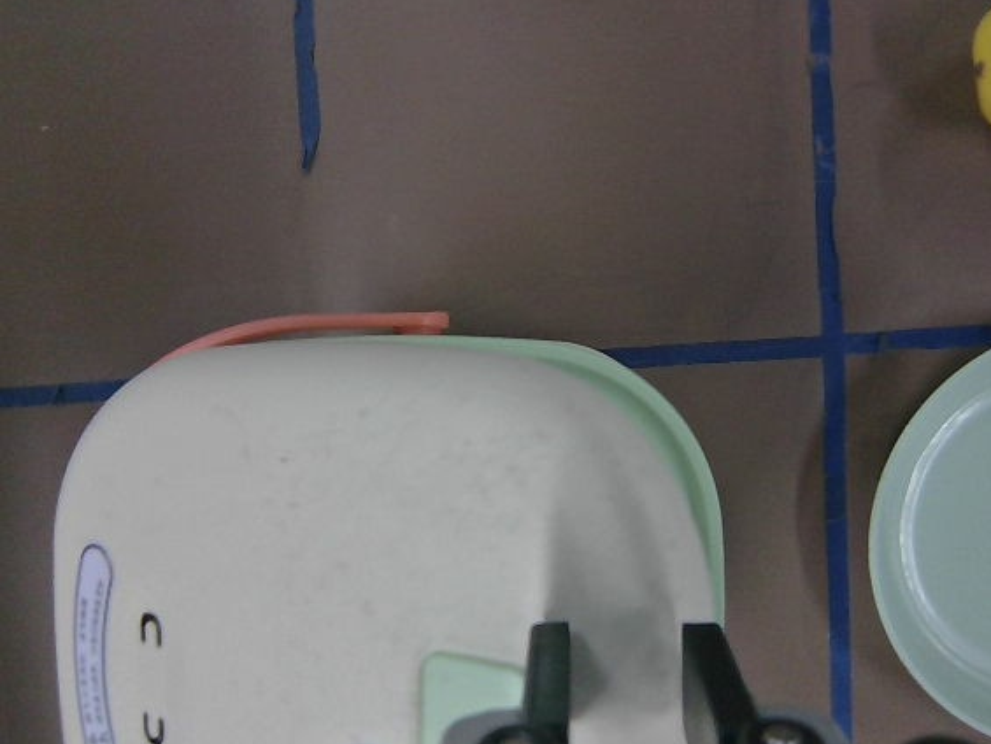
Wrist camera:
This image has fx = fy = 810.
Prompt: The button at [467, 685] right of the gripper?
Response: No

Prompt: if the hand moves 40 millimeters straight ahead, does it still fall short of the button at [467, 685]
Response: No

